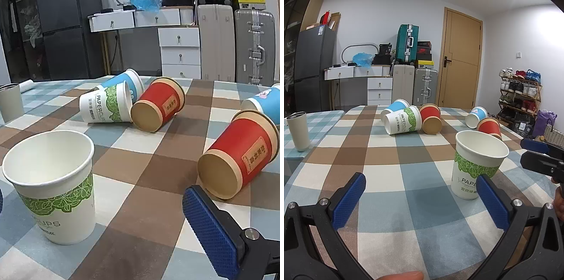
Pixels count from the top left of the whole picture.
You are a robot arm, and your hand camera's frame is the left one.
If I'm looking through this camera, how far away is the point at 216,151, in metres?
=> Roughly 0.196 metres.
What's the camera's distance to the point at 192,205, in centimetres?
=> Maybe 10.5 centimetres.
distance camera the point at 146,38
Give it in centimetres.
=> Around 214.2 centimetres.
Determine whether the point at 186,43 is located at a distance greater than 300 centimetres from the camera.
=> No.
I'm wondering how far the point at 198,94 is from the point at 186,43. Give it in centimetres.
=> Roughly 138.3 centimetres in a straight line.
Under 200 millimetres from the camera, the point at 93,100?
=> No.
